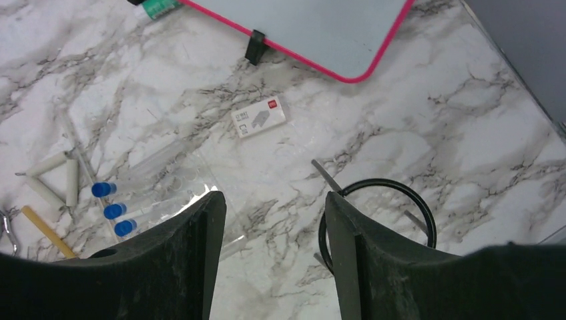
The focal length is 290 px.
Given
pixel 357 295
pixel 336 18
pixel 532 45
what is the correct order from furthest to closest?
pixel 532 45 > pixel 336 18 > pixel 357 295

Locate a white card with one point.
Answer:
(260, 117)

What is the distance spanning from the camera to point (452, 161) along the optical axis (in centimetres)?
32.1

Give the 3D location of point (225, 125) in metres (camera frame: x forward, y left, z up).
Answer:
(0.333, 0.067, 0.042)

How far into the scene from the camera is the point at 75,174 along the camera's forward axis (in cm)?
33.5

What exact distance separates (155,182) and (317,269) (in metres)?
0.212

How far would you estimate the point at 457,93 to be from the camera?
0.321 meters

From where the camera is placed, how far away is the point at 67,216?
1.122 ft

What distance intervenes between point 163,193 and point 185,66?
0.491ft

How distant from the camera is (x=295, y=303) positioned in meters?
0.330

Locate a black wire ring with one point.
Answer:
[384, 181]

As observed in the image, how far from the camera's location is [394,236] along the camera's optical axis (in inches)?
3.39

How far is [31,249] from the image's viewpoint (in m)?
0.344

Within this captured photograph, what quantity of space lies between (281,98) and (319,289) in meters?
0.222

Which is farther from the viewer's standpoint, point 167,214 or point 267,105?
point 167,214

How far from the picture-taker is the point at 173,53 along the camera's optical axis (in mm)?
336

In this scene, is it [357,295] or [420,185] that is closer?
[357,295]

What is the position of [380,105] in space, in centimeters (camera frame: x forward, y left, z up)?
(32.5, -10.8, 6.4)

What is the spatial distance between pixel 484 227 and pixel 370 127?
0.555ft
